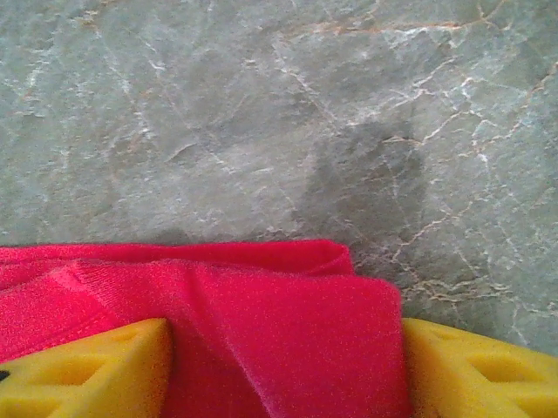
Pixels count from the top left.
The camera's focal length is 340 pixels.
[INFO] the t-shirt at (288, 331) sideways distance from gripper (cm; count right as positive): +0.1
